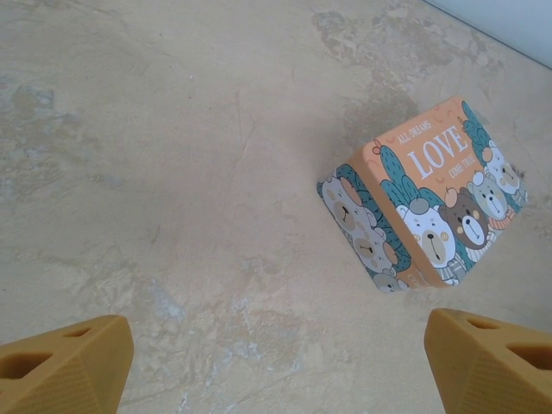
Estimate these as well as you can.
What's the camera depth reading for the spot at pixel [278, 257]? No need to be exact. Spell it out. twenty-eight centimetres
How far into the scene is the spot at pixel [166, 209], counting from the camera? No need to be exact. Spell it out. twenty-six centimetres
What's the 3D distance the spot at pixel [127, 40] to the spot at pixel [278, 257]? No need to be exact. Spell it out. twenty-three centimetres
